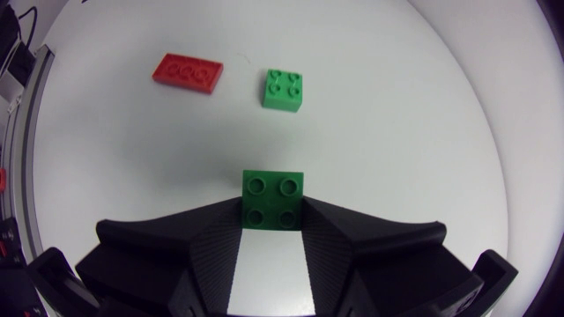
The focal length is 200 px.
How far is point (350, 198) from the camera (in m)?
0.16
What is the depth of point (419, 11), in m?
0.37
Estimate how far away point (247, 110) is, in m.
0.17
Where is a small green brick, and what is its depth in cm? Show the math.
Position in the image: (273, 188)
Endpoints: (270, 229), (273, 171)
Size in the image = sqrt((273 - 270)^2 + (229 - 171)^2) = 58 px
Real size: about 3.1 cm
Distance from the camera = focal length * real size / size in the image = 200 * 3.1 / 58 = 10.7 cm
